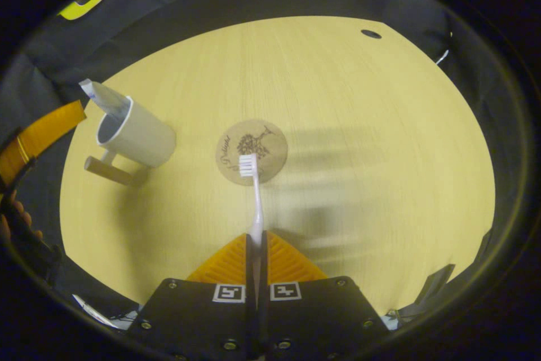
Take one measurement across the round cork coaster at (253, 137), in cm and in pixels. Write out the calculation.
True size ≈ 9.8 cm
Edges: (215, 152), (287, 152)
Size in pixels = 287 - 215 = 72 px
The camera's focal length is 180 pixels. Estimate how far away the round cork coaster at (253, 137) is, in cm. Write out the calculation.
Depth = focal length · true size / size in pixels = 180 · 9.8 / 72 = 24.5 cm
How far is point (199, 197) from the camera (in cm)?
23.6
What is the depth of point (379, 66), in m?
0.242
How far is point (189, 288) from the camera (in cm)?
6.4
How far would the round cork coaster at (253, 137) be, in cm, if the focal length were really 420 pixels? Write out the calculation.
Depth = focal length · true size / size in pixels = 420 · 9.8 / 72 = 57.2 cm
